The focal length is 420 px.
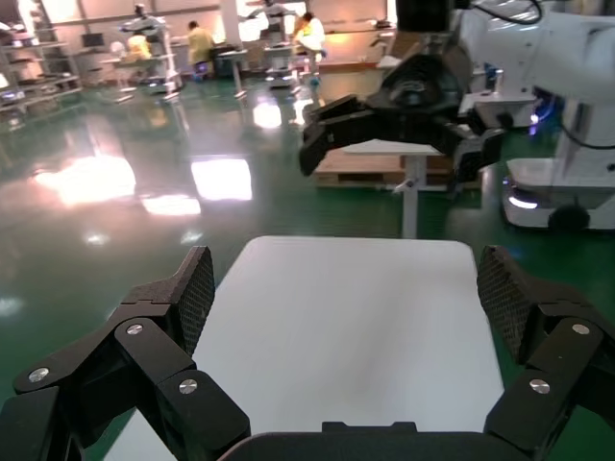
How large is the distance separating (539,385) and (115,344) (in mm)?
99

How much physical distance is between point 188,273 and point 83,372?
4.7cm

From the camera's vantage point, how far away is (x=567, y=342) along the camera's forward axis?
9.7 centimetres

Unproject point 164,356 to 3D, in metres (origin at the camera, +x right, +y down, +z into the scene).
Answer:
(-0.033, 0.029, 0.097)

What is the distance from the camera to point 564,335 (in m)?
0.100

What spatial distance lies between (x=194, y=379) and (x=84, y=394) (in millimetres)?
29

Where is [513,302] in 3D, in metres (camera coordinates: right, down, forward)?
(0.065, 0.023, 0.131)

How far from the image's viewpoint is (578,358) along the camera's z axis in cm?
9.2

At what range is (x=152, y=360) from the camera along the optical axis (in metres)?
0.095

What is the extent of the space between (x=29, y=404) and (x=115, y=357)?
2.3 centimetres

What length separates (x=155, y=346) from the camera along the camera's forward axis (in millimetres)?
100

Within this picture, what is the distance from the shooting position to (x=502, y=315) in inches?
5.52

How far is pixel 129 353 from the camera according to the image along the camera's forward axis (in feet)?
0.322

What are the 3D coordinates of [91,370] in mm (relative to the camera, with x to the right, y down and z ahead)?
(-52, 34, 100)

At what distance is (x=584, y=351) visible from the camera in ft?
0.309

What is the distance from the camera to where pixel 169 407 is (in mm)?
84
